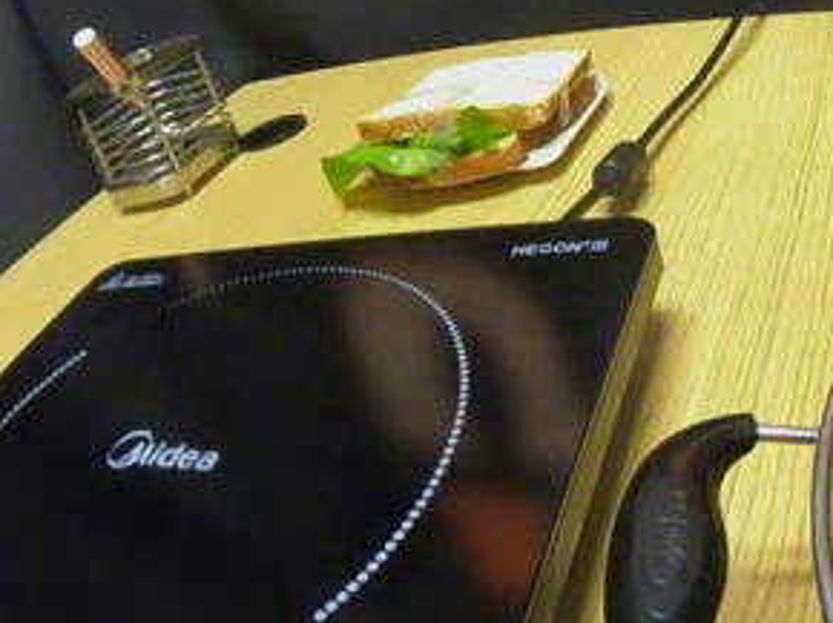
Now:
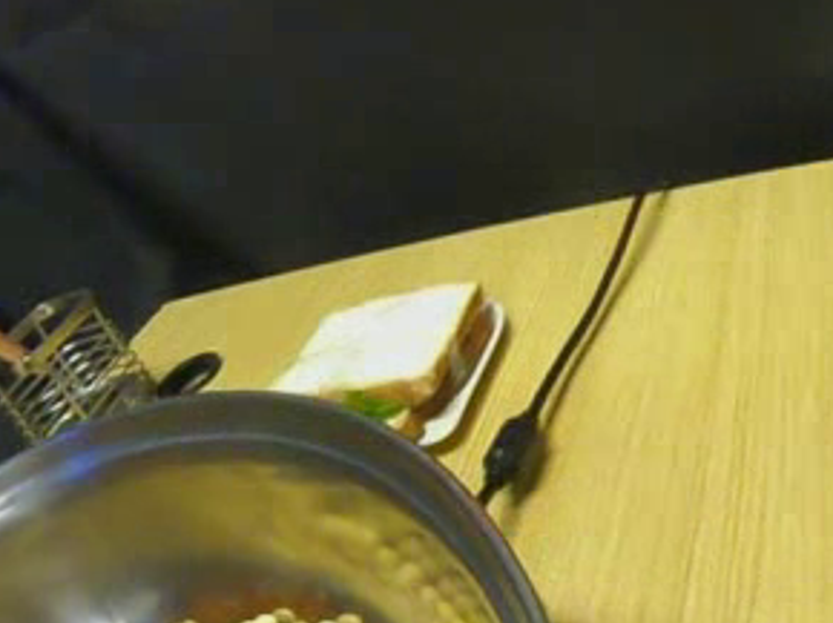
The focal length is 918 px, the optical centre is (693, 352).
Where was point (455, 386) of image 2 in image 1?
[562, 124]
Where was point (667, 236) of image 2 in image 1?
[764, 52]
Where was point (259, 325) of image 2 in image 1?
[349, 92]
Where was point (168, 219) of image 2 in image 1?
[253, 15]
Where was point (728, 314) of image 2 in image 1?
[825, 97]
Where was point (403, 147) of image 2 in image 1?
out of view
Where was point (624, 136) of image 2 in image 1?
out of view
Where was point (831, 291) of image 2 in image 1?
out of view
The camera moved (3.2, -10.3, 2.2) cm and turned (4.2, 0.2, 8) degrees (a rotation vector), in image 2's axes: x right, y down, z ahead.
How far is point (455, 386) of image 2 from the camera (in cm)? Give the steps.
In image 1: (562, 124)
Lens distortion: too large to triangulate
Estimated depth ≈ 44.9 cm
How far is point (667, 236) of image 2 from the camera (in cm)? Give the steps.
In image 1: (764, 52)
Lens distortion: too large to triangulate
Estimated depth ≈ 56.3 cm
